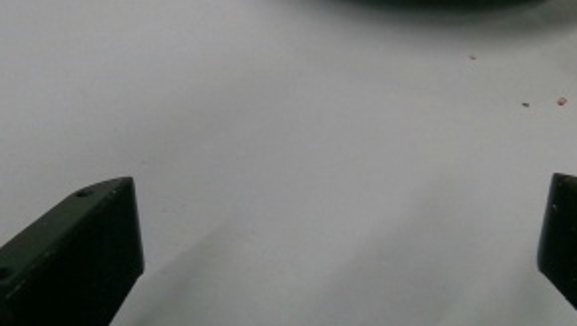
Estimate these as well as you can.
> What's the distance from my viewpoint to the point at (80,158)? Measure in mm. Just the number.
133
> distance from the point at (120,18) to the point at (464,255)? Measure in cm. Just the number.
14.9
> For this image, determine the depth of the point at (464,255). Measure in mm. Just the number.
120
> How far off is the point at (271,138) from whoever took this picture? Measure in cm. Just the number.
14.0
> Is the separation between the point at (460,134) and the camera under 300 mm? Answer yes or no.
Yes
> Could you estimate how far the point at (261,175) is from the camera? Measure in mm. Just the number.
132
